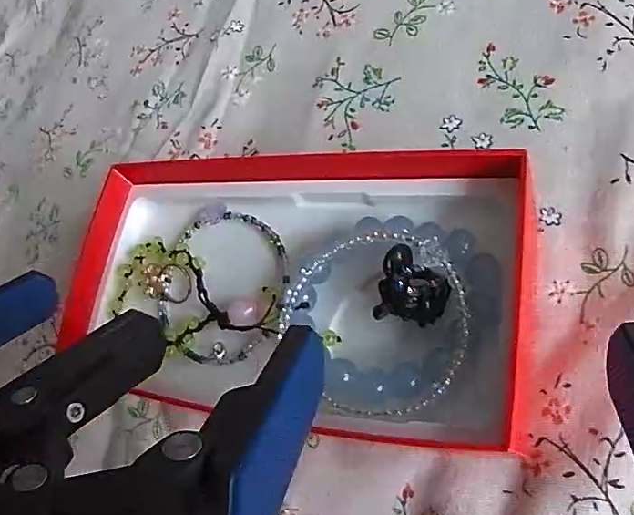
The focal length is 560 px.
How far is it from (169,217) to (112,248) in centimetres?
3.1

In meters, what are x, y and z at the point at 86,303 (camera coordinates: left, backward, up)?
(0.101, -0.228, -0.022)

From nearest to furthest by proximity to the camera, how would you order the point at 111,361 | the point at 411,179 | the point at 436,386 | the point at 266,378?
the point at 266,378
the point at 111,361
the point at 436,386
the point at 411,179

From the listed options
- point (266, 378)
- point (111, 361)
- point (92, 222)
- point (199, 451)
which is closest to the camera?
point (199, 451)

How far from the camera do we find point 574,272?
19.7 cm

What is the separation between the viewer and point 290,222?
0.21 metres

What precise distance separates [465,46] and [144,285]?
18.5 cm

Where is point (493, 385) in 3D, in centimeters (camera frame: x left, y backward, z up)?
(-4.9, -15.5, -3.8)

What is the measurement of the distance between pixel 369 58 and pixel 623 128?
5.20 inches

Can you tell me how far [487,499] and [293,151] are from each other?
0.18m

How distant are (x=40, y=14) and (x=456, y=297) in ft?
1.80

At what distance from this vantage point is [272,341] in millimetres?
199

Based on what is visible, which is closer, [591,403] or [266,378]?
[266,378]

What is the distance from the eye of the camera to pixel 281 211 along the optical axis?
0.22m

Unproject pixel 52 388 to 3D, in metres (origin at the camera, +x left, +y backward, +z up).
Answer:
(0.063, -0.119, -0.031)

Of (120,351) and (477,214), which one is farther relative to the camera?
(477,214)

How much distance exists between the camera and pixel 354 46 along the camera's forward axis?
11.07 inches

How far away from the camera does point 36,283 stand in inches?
7.67

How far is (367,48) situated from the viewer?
0.909ft

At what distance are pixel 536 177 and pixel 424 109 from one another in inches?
2.54

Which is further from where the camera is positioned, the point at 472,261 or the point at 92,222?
the point at 92,222

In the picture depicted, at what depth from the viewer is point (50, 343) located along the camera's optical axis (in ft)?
0.94

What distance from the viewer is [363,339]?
0.18 m
